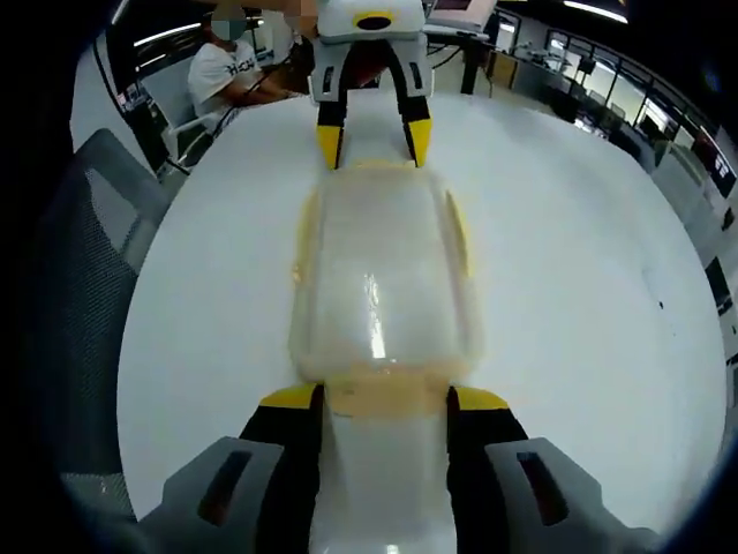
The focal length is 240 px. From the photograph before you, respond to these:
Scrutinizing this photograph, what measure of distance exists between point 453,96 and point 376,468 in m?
0.55

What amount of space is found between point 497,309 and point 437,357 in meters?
0.05

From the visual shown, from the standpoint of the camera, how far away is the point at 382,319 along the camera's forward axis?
0.471ft

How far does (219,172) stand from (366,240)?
22.6 centimetres

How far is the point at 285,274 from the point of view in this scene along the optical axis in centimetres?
16.1

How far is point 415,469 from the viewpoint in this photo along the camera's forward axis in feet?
0.33

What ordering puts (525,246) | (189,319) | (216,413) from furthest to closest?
(525,246)
(189,319)
(216,413)

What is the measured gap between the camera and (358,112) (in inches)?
11.82

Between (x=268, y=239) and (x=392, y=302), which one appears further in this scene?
(x=268, y=239)

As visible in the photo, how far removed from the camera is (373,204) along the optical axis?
0.19 meters

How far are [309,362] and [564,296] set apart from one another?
7.43 inches

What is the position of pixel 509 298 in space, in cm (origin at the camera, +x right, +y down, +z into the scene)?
(9.0, 1.2, 15.1)

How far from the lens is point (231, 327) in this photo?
141mm

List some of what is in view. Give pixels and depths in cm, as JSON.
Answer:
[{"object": "container", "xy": [381, 289], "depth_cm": 15.3}]

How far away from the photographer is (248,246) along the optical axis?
0.17 meters

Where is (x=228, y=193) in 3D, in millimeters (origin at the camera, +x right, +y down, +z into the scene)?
(-157, -93, 211)

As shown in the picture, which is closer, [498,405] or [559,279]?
[498,405]

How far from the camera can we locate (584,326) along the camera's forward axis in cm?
13.7
